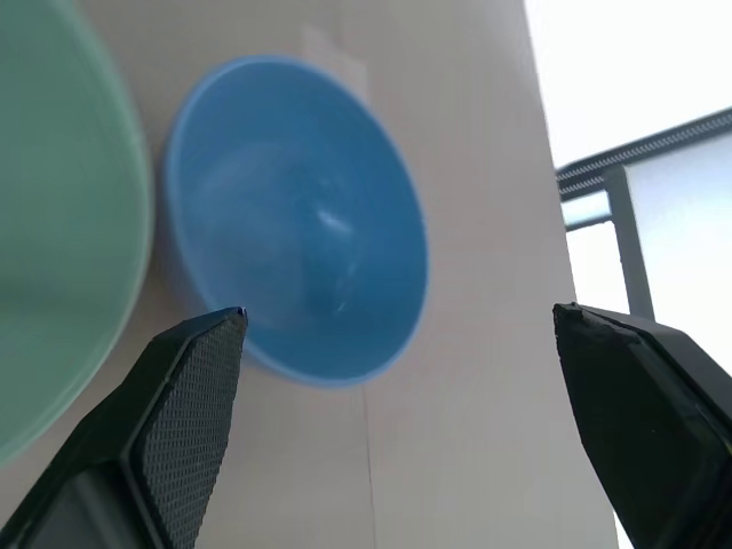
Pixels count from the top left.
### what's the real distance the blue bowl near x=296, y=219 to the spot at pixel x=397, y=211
about 5.6 centimeters

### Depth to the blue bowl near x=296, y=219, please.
about 23.5 centimeters

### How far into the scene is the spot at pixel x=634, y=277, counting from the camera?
about 78.2 centimeters

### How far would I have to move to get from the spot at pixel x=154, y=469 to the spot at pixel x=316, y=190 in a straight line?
about 19.3 centimeters

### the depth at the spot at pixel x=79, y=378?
about 12.0 centimeters

